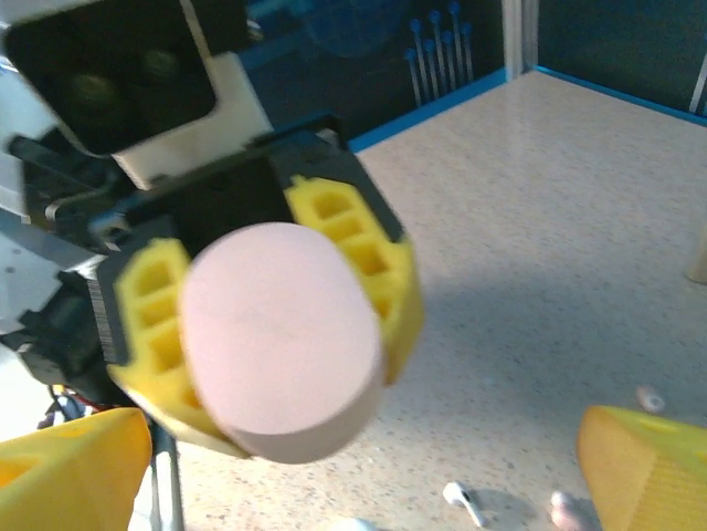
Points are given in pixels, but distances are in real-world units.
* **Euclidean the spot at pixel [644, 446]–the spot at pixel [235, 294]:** 8 centimeters
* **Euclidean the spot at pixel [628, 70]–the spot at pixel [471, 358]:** 53 centimeters
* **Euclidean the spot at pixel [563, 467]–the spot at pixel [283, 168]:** 30 centimeters
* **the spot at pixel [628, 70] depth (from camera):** 63 centimeters
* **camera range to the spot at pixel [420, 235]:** 53 centimeters
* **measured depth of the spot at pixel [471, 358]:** 39 centimeters
